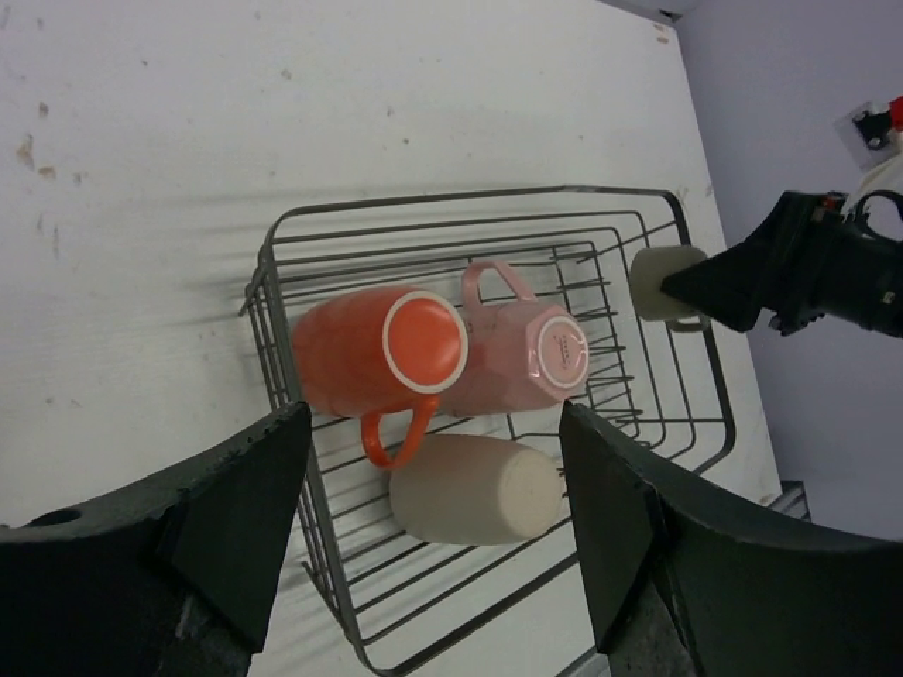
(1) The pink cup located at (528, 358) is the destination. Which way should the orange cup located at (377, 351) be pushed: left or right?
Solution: Right
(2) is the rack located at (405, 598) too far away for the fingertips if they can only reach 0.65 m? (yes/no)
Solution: No
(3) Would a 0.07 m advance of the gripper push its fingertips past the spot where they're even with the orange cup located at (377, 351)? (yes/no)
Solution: No
